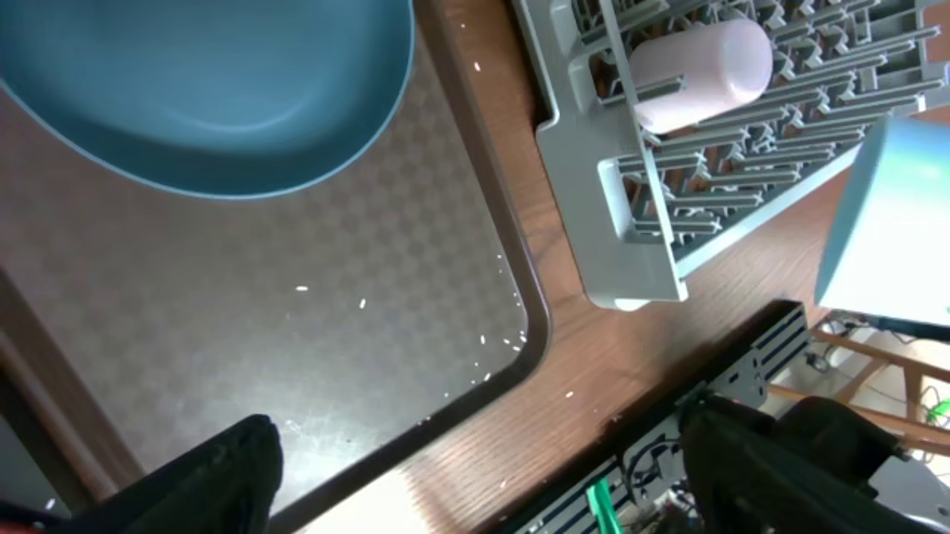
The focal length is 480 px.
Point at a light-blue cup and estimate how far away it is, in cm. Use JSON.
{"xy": [885, 260], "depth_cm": 16.9}
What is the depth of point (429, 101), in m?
0.34
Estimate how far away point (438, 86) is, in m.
0.34
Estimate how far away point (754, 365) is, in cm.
50.5
